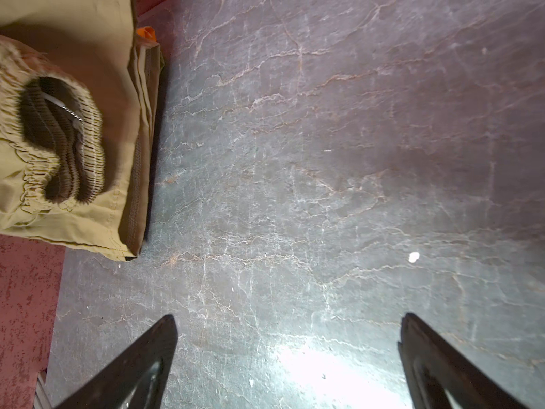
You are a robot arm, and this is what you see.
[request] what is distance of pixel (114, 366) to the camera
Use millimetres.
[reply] 73mm
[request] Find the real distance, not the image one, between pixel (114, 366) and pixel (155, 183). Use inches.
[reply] 12.0in
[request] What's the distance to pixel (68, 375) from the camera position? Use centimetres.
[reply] 47.4cm
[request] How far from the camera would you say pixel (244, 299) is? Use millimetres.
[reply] 233mm
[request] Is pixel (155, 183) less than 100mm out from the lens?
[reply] no
